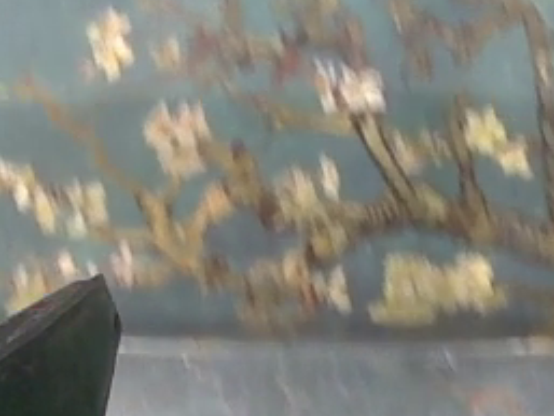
Work out how far the spot at pixel (440, 238) is from the camera's viewpoint. (Unit: centimetres) Round it. Just the number.
32

The spot at pixel (317, 266): more than 10 cm from the lens or not? (yes/no)
yes

How far apart are the spot at pixel (74, 276) and the spot at pixel (440, 238) in real space, point to point (centimetres)? Round it. Just the number.
13

